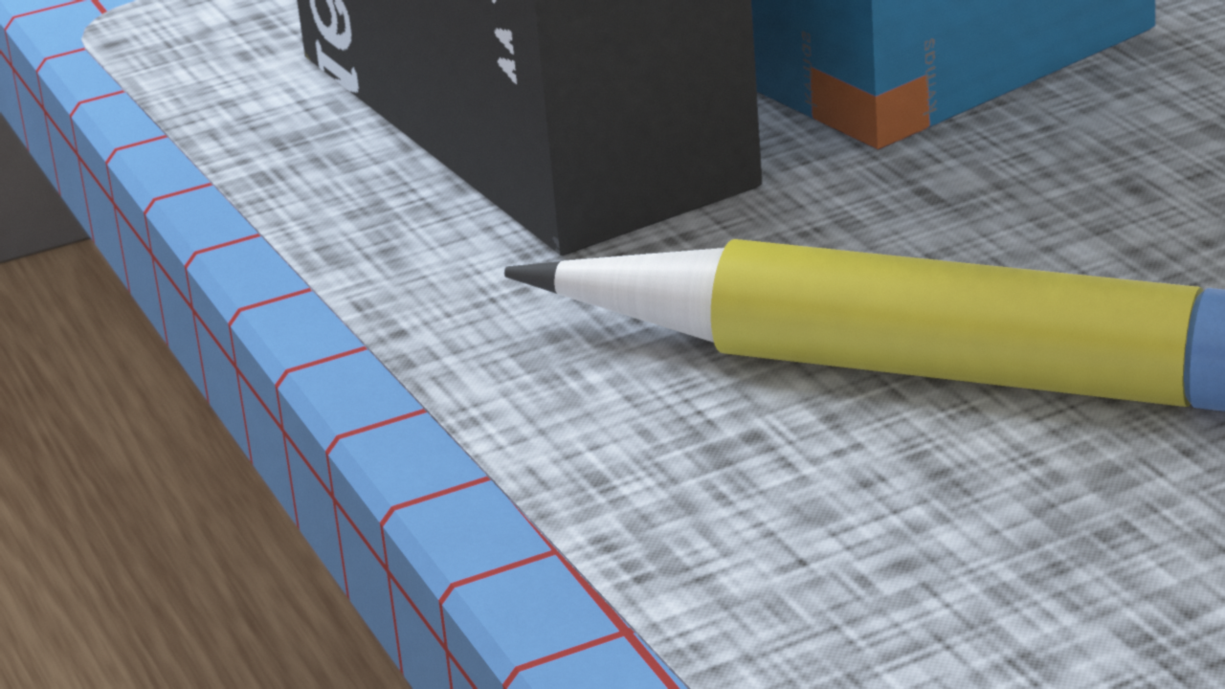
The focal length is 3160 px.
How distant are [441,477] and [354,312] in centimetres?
5.0

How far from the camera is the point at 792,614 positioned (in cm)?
40.5

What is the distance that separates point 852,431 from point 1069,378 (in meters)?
0.031

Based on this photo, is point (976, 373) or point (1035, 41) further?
point (1035, 41)

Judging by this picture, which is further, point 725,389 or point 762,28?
point 762,28

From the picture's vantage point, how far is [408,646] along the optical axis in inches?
17.33

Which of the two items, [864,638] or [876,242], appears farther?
[876,242]

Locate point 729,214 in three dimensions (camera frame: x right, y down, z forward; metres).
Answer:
(0.019, -0.021, 0.499)

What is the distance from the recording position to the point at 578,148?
1.587ft

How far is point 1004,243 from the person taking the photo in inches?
19.05

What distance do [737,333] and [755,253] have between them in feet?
0.039

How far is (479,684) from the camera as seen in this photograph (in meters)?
0.411

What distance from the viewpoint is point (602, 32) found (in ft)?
1.565

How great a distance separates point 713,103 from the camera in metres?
0.493

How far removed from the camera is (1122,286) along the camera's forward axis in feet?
1.432

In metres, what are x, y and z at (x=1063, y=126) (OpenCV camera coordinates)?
(0.074, -0.036, 0.516)

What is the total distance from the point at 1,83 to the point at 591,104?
0.172 metres
